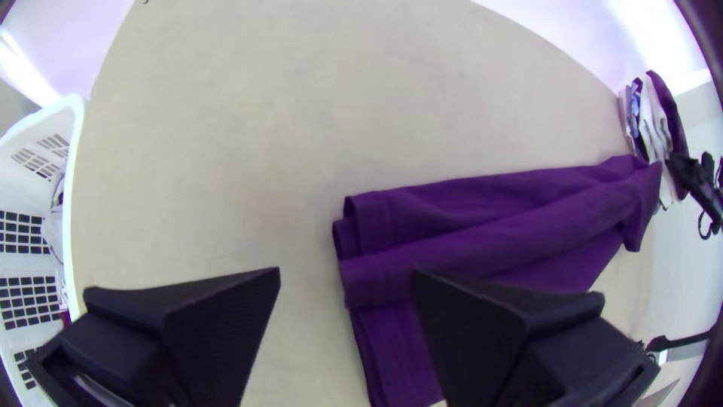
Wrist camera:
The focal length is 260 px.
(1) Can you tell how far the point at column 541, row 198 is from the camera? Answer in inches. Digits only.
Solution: 7.3
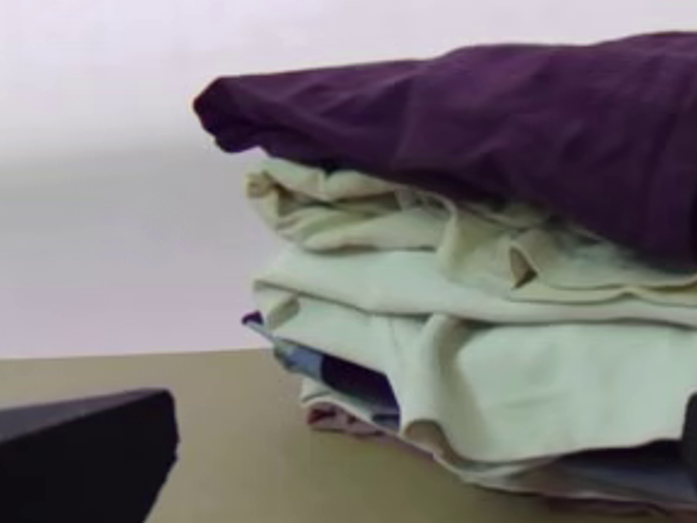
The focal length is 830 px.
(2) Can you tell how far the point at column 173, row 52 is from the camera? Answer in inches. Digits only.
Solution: 24.8
